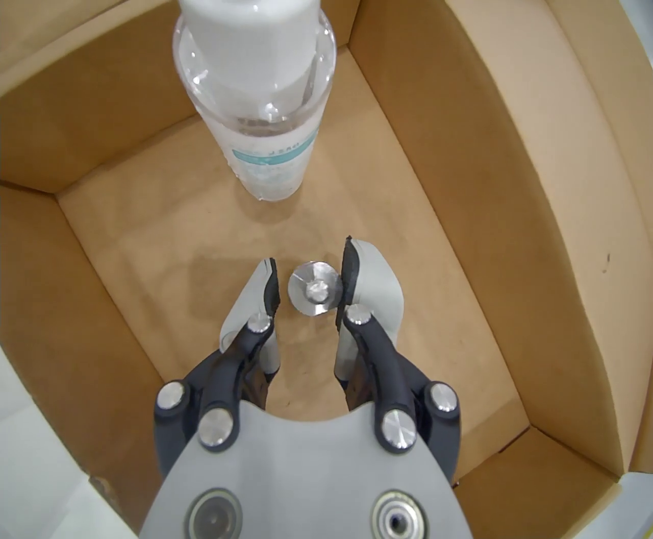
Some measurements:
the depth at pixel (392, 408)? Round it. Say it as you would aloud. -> Six centimetres
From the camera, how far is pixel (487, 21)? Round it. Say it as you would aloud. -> Ten centimetres
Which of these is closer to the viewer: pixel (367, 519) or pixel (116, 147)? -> Pixel (367, 519)
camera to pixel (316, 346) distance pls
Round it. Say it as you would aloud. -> Sixteen centimetres
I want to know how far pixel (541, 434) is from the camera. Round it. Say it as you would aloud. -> Sixteen centimetres
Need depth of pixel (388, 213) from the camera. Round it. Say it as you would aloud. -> Sixteen centimetres
